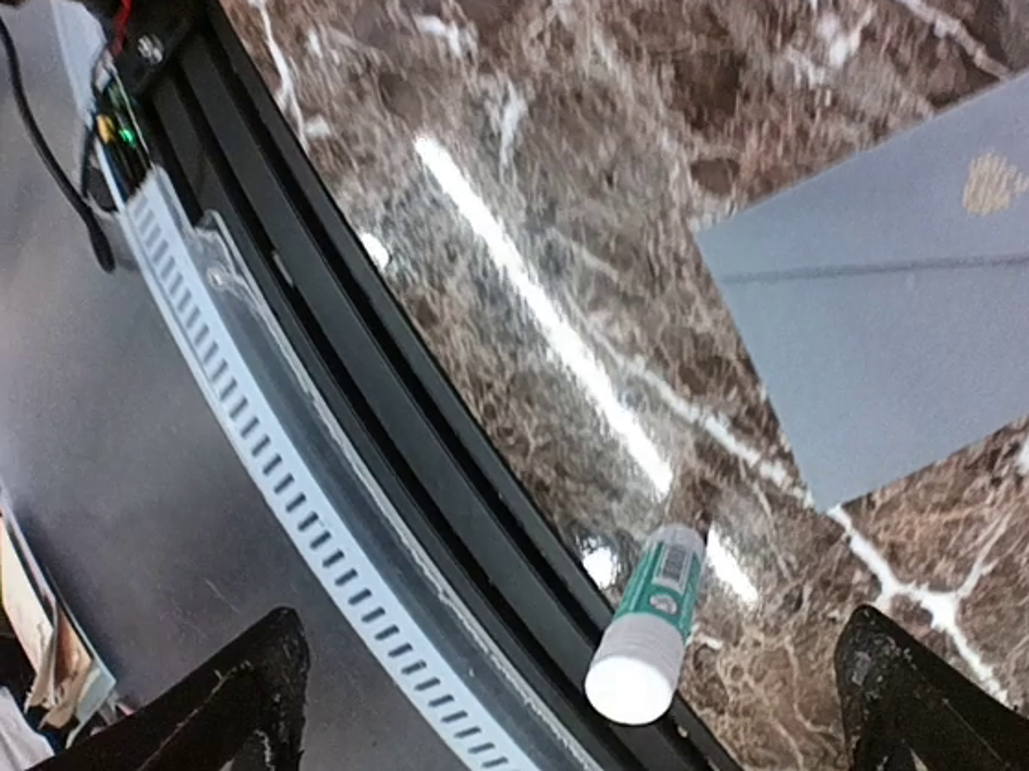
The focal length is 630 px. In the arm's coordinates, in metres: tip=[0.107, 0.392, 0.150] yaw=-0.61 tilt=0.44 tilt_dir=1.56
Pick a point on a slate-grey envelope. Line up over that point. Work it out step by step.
Slate-grey envelope: at (932, 287)
Going straight down, the gripper lands at: (671, 443)
Gap right in the image ≈ 0.091 m
Gap up in the image ≈ 0.057 m
Image right, in the arm's axes = (cos(yaw), sin(yaw)) = (cos(-0.61), sin(-0.61)) = (0.820, -0.573)
Image up, in the arm's axes = (-sin(yaw), cos(yaw)) = (0.573, 0.820)
Move = gap right · image right + gap up · image up = 0.091 · (0.820, -0.573) + 0.057 · (0.573, 0.820) = (0.107, -0.005) m
Goal = tip + move = (0.107, 0.392) + (0.107, -0.005) = (0.214, 0.387) m
Distance to move = √(0.107² + (-0.005)²) = 0.107 m
Lined up before the move (within 0.02 m)? 0.107 ≥ 0.02, so no
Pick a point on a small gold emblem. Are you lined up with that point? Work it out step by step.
Small gold emblem: at (998, 183)
Going straight down, the gripper lands at: (671, 443)
Gap right in the image ≈ 0.116 m
Gap up in the image ≈ 0.094 m
Image right, in the arm's axes = (cos(yaw), sin(yaw)) = (cos(-0.61), sin(-0.61)) = (0.820, -0.573)
Image up, in the arm's axes = (-sin(yaw), cos(yaw)) = (0.573, 0.820)
Move = gap right · image right + gap up · image up = 0.116 · (0.820, -0.573) + 0.094 · (0.573, 0.820) = (0.149, 0.011) m
Goal = tip + move = (0.107, 0.392) + (0.149, 0.011) = (0.256, 0.403) m
Distance to move = √(0.149² + 0.011²) = 0.149 m
Lined up (within 0.02 m)? 0.149 ≥ 0.02, so no
